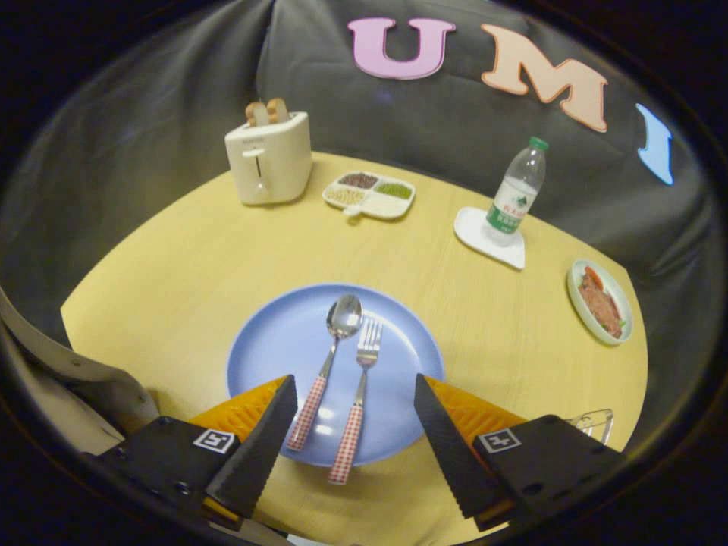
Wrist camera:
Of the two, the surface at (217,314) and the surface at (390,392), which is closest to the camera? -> The surface at (390,392).
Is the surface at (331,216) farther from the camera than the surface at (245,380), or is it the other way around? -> The surface at (331,216).
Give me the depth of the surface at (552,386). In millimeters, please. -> 214 mm.
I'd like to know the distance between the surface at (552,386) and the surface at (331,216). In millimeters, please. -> 450 mm.
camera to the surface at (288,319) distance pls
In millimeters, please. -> 254 mm.
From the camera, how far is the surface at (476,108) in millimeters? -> 416 mm.
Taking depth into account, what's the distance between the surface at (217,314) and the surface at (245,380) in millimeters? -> 109 mm.
